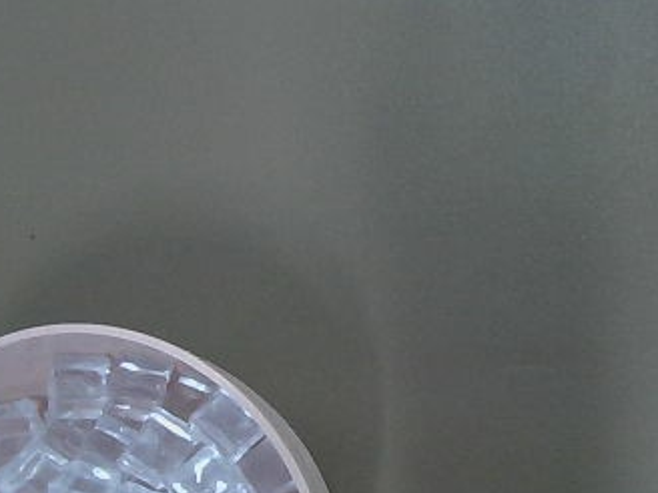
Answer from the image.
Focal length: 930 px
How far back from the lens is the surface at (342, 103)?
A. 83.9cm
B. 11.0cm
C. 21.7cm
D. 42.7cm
D

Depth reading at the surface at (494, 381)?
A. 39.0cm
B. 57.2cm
A

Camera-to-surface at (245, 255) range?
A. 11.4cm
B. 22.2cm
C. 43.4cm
C

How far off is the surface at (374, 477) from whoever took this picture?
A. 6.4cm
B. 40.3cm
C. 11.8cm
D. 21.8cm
B

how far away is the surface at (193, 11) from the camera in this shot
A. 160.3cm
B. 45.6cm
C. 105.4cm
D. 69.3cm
B

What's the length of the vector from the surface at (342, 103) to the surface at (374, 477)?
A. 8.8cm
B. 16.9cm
B

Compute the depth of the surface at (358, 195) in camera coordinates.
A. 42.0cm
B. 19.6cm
A

